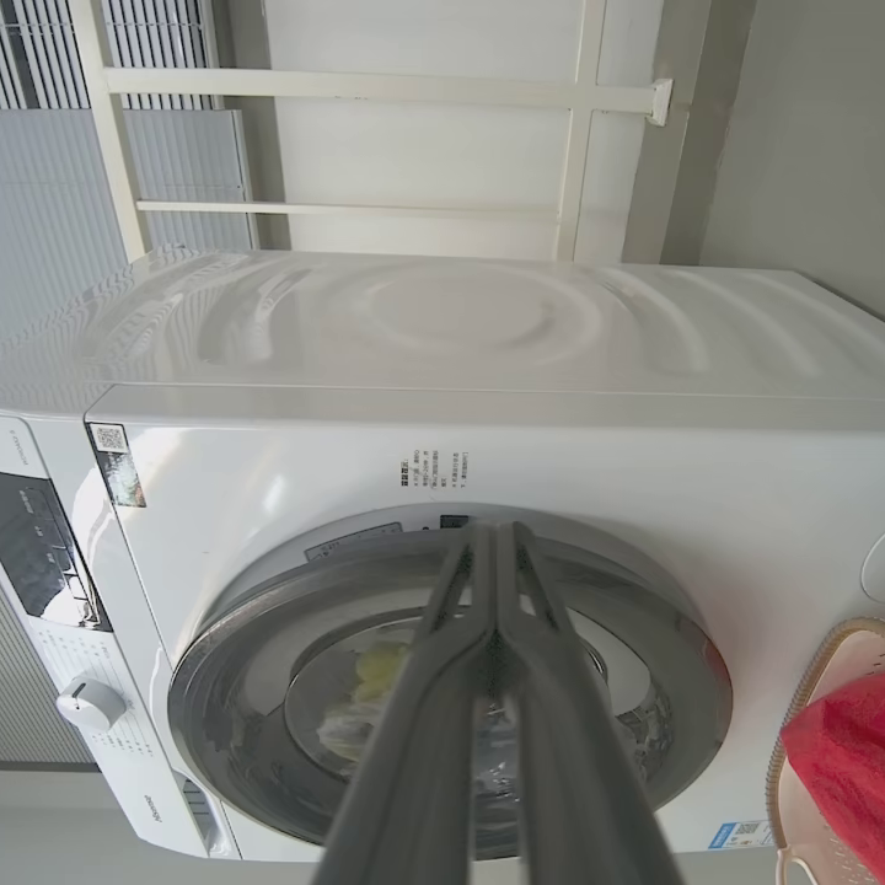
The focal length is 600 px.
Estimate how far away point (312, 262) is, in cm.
58.7
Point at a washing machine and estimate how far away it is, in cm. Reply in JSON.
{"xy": [228, 446], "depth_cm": 37.2}
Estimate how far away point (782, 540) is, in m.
0.427
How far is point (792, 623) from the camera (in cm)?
47.9
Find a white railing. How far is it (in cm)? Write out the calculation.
Location: (578, 96)
Edge pixels: (96, 130), (589, 130)
Size in pixels = 589 - 96 = 493 px
True size ≈ 74.9 cm
Depth = focal length · true size / size in pixels = 600 · 74.9 / 493 = 91.2 cm
